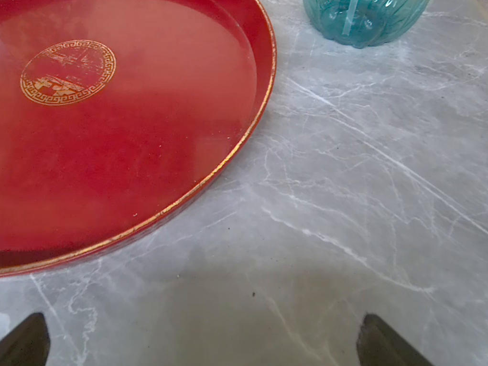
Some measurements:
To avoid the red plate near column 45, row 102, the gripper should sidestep right.
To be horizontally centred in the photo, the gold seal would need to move right.
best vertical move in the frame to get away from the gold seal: down
